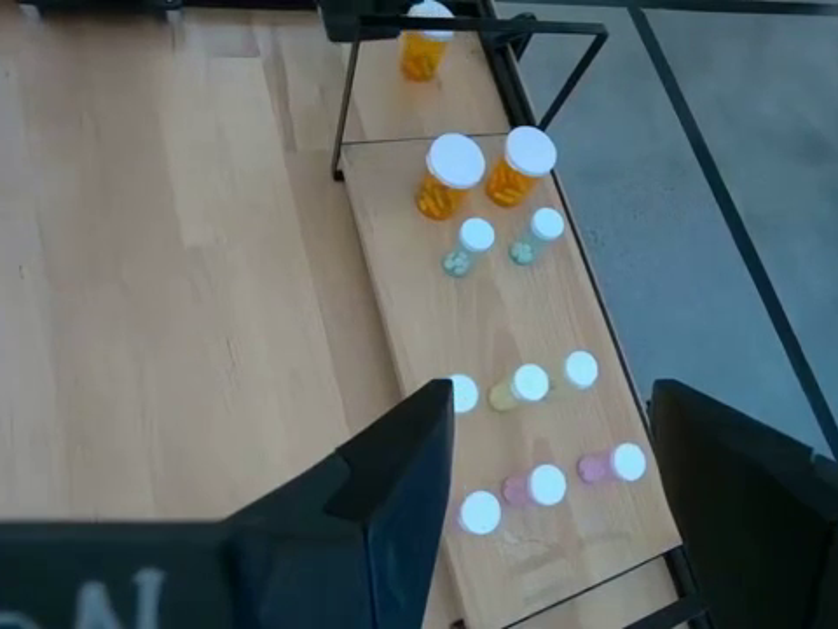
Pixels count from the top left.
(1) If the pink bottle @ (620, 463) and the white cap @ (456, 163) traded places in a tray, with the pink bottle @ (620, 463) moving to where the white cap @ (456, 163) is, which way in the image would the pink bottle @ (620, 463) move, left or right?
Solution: Left
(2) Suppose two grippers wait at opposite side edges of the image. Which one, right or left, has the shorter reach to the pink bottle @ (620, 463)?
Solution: Right
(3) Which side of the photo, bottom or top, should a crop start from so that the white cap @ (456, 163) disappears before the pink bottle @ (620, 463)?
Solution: Top
